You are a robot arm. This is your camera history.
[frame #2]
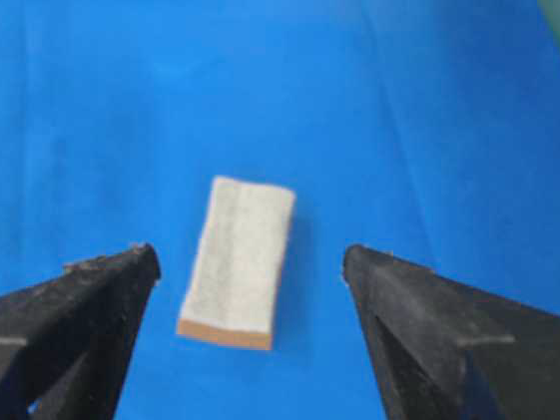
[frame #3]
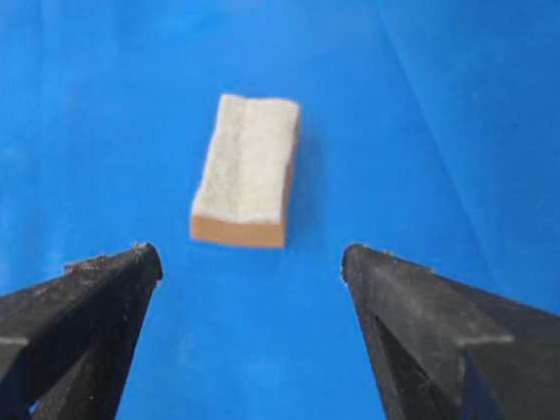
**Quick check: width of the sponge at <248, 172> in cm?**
approx. 5.5 cm

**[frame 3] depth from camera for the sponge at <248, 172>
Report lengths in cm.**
approx. 41.3 cm

